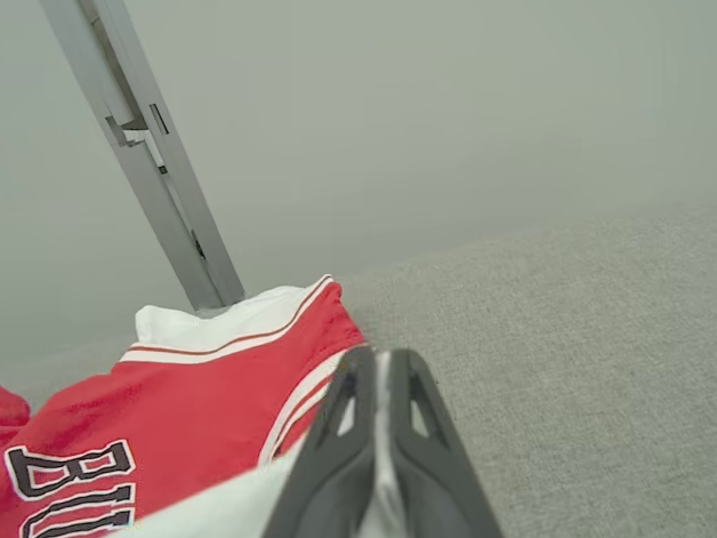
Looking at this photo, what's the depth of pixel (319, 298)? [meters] 0.341
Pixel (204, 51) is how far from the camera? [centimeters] 64.4
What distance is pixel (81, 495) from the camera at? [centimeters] 26.5
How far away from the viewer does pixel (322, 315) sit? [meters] 0.329
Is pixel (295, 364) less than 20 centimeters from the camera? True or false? false
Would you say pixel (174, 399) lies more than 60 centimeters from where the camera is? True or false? false
